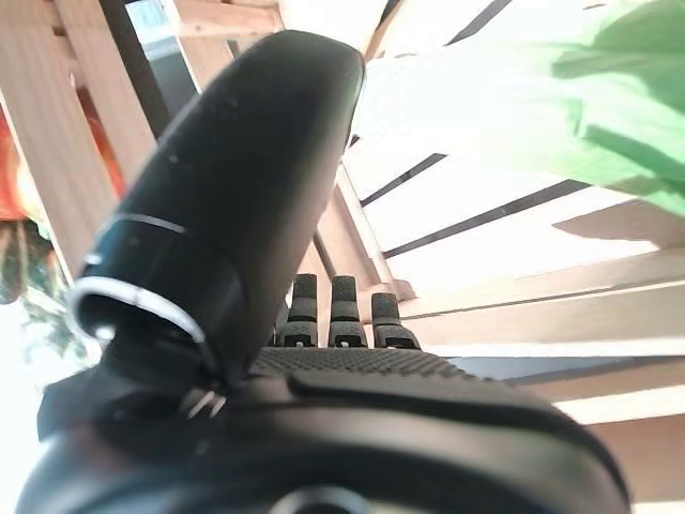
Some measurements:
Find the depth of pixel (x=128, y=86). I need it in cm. It's 34.4 centimeters away.
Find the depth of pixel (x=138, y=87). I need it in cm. It's 34.8 centimeters away.
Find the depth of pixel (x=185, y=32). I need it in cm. It's 34.5 centimeters away.
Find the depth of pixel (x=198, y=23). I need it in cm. It's 35.0 centimeters away.
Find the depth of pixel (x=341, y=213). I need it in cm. It's 38.5 centimeters away.
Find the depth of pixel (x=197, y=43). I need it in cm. It's 35.0 centimeters away.
